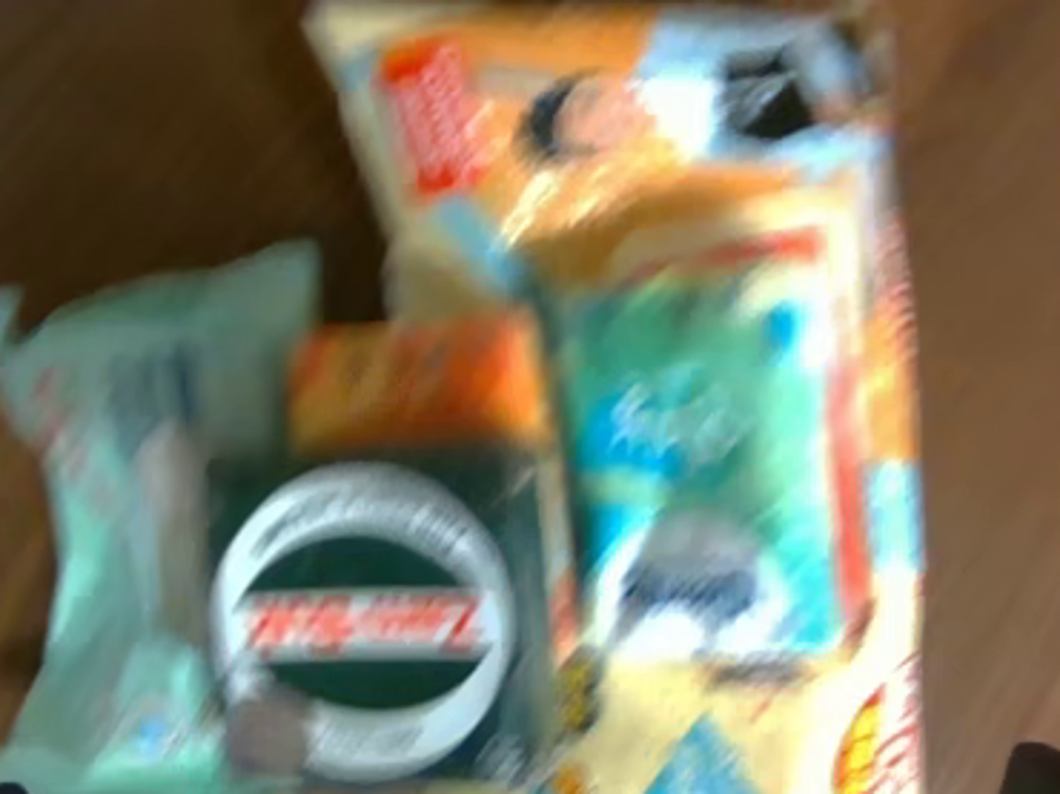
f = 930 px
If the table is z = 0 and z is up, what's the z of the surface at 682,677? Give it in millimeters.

Around 49 mm

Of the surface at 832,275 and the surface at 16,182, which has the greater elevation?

The surface at 832,275

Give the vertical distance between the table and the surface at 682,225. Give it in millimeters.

Around 50 mm

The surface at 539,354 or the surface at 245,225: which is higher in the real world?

The surface at 539,354

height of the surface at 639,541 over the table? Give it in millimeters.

Around 52 mm

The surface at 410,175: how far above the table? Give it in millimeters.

Around 43 mm

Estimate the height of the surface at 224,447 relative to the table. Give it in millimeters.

Around 44 mm

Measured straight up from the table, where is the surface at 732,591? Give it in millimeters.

Around 54 mm

